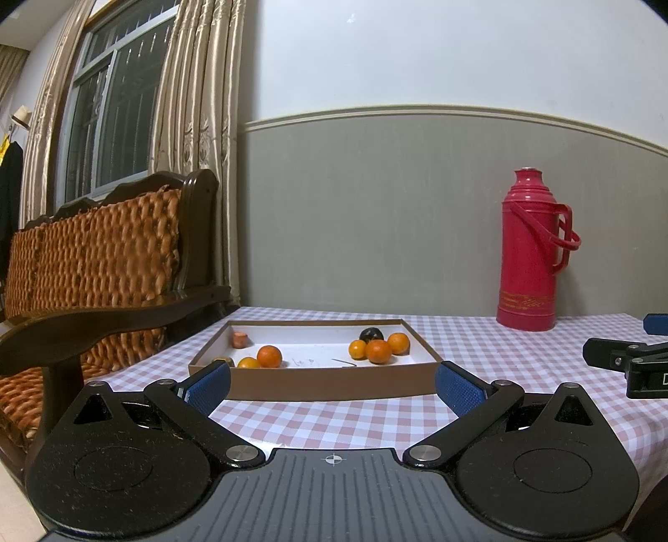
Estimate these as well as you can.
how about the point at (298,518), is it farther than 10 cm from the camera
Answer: no
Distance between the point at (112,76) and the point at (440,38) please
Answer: around 163.6 cm
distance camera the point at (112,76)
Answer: around 107.5 cm
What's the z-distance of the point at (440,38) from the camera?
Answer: around 68.7 cm
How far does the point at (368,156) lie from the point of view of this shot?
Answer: around 78.6 cm
